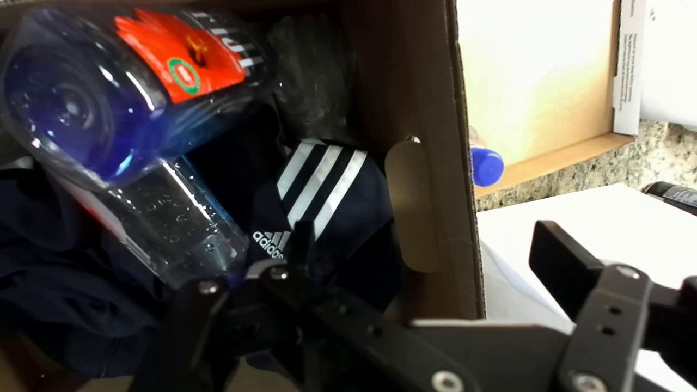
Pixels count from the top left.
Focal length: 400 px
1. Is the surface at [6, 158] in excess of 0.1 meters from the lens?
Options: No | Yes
Yes
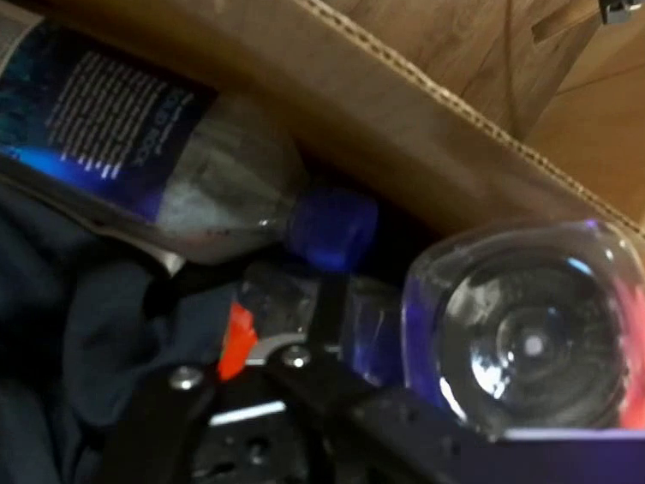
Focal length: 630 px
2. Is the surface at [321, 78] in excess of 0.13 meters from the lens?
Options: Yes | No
Yes
